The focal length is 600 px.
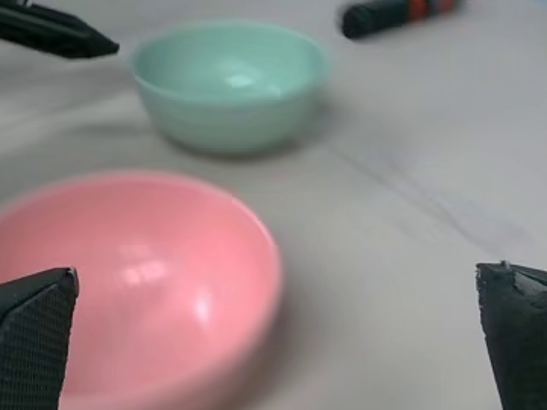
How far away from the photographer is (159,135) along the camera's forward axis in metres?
0.414

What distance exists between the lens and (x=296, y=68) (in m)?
0.447

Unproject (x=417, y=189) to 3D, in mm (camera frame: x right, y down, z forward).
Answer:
(88, -9, 378)

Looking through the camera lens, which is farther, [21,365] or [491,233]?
[491,233]

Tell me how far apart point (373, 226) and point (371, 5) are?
28.3 cm

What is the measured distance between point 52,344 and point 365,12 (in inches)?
20.11

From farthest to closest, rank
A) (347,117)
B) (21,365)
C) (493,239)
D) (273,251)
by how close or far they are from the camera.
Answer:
1. (347,117)
2. (493,239)
3. (273,251)
4. (21,365)

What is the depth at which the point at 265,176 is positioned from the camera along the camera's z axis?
15.01 inches

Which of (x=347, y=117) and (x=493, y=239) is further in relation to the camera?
(x=347, y=117)

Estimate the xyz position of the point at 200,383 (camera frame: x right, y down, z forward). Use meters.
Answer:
(-0.026, 0.063, 0.206)

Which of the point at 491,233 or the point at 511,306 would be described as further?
the point at 491,233

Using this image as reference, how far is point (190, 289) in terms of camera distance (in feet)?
0.949

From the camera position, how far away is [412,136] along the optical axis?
43.0 centimetres

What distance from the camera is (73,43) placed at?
0.355 metres

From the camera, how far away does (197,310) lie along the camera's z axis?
0.920 feet

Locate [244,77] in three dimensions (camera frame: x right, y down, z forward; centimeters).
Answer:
(-2.3, -9.7, 45.9)

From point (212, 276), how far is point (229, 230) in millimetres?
27

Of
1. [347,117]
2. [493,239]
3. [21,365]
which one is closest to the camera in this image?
[21,365]

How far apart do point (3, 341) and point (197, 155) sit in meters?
0.333

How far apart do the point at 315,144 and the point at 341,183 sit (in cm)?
4.7

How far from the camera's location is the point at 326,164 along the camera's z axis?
0.396 metres

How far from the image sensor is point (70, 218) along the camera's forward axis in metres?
0.274
